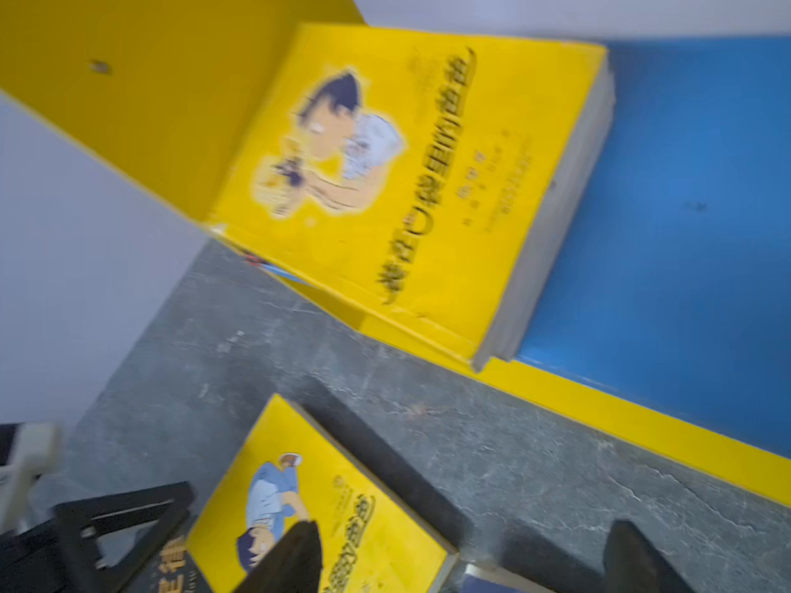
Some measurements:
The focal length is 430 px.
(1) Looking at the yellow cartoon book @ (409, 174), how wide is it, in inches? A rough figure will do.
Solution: About 6 in
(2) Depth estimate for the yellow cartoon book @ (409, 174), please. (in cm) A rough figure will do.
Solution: About 23 cm
